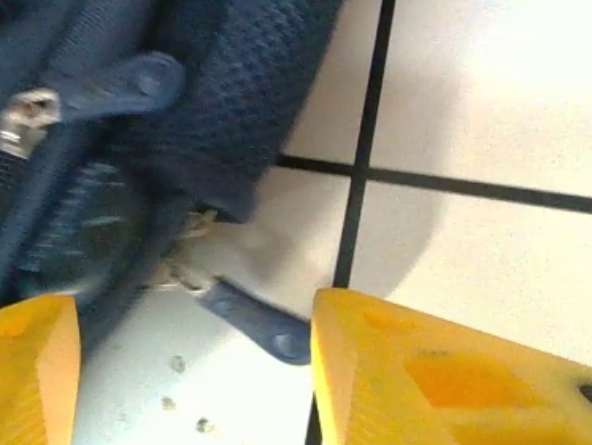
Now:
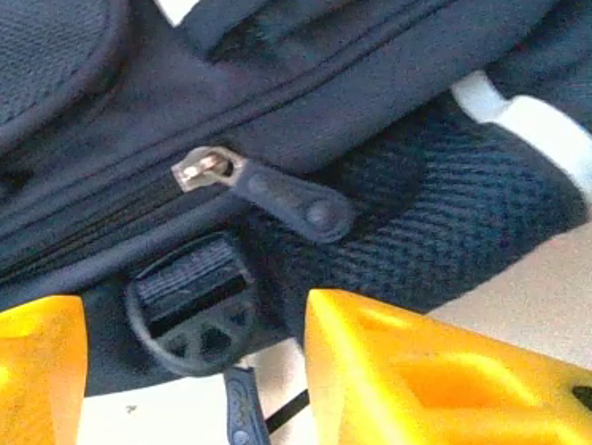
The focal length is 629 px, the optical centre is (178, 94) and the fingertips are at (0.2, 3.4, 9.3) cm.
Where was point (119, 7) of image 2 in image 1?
out of view
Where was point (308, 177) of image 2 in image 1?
[119, 58]
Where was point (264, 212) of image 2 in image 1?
[103, 119]
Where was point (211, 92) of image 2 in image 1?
[1, 63]
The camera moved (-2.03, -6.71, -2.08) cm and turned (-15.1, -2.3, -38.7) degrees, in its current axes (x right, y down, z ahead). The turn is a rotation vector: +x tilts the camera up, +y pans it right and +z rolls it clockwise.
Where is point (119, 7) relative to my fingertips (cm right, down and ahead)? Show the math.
Same point in image 1: out of view, so can't triangulate
Depth ≈ 16.1 cm
Right of the camera = (x − centre x) × depth / focal length = (119 − 178) × 16.1 / 629 = -1.5 cm
Down from the camera = (y − centre y) × depth / focal length = (7 − 94) × 16.1 / 629 = -2.2 cm
From the fingertips = (right, down, depth) − fingertips = (-1.5, -2.2, 16.1) − (0.2, 3.4, 9.3) = (-1.7, -5.6, 6.8) cm
Between the fingers? no
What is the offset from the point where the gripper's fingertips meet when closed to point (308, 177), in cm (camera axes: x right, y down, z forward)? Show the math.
Same point in image 1: (119, 58)
Lens distortion: small
Without the rotation = (119, 58) rotated by (15.1, 2.3, 38.7) degrees = (234, -125)
Parallax in y = -125 − 177 = -302 px
Pixels from centre = -125 − 94 = -219 px
Depth = (focal length × move down − pixels from centre × move ahead) / parallax = (629 × (-6.71) − (-219) × (-2.08)) / (-302) = (-4220.59 − 455.52) / (-302) = -4676.11 / (-302) = 15.5 cm
Right of the camera = (x − centre x) × depth / focal length = (308 − 178) × 15.5 / 629 = 3.2 cm
Down from the camera = (y − centre y) × depth / focal length = (177 − 94) × 15.5 / 629 = 2.0 cm
From the fingertips = (right, down, depth) − fingertips = (3.2, 2.0, 15.5) − (0.2, 3.4, 9.3) = (3.0, -1.4, 6.2) cm
Between the fingers? no
